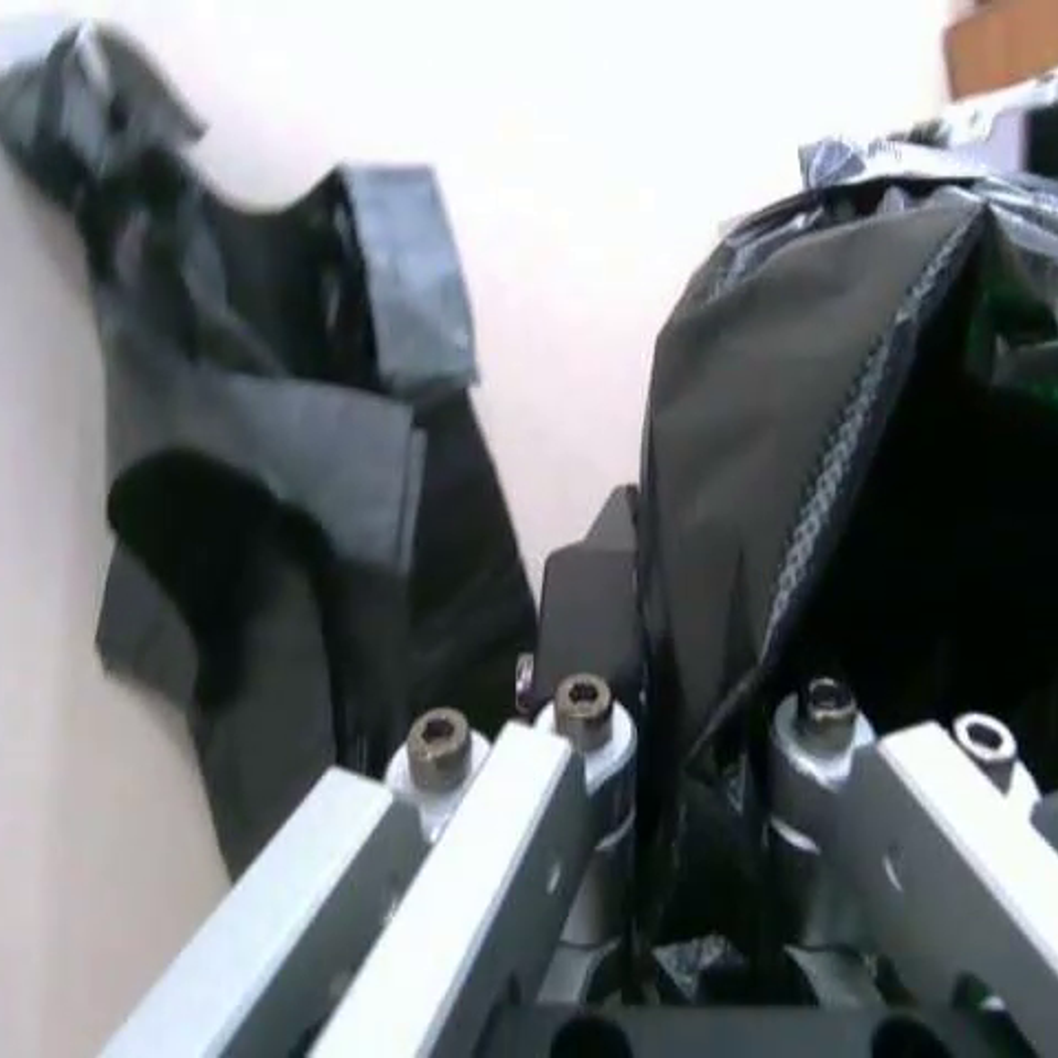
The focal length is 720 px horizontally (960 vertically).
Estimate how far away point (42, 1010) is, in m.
0.32
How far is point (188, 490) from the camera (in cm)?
28.8
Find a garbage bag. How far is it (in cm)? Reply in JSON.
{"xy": [318, 585], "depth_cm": 32.3}
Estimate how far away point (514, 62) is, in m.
0.58
